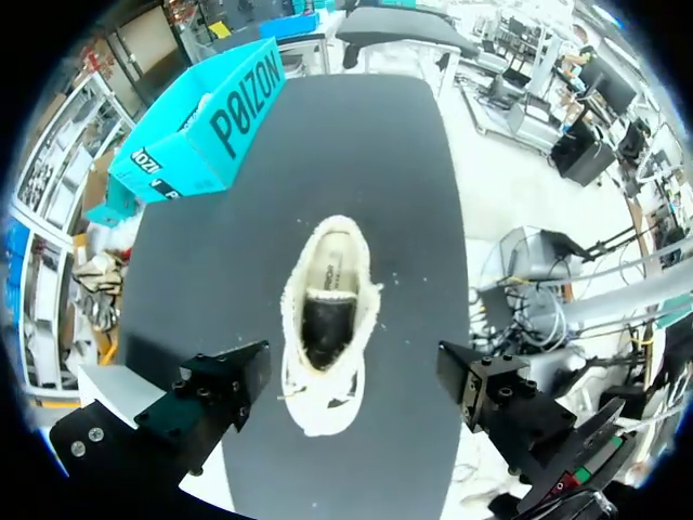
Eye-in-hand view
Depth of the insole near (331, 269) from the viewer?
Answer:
That's 285 millimetres.
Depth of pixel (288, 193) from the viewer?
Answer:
That's 345 millimetres.
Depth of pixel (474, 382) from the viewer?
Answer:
That's 68 millimetres.
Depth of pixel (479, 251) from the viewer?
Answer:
That's 991 millimetres.
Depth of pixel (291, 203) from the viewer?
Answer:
That's 340 millimetres.
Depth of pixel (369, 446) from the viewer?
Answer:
That's 239 millimetres.
